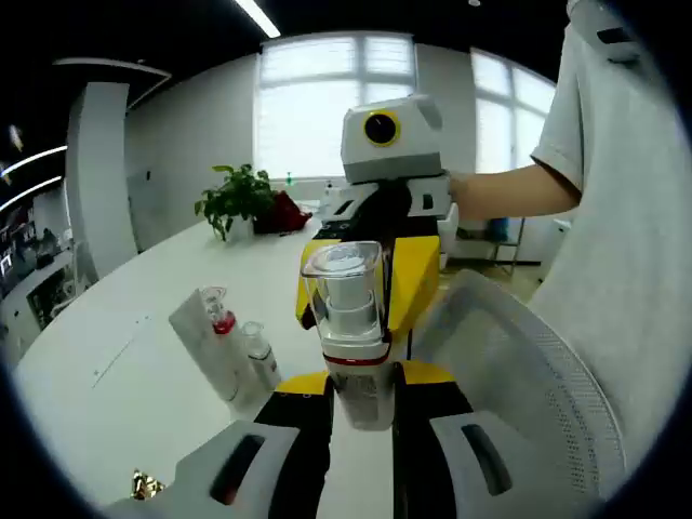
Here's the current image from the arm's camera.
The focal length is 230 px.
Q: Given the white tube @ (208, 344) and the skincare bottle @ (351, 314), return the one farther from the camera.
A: white tube
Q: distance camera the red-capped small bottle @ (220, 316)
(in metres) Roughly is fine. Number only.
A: 0.25
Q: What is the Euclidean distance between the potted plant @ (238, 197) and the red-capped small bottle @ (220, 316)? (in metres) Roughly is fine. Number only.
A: 0.74
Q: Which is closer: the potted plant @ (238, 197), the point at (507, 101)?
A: potted plant @ (238, 197)
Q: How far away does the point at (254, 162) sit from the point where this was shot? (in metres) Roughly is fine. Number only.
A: 2.23
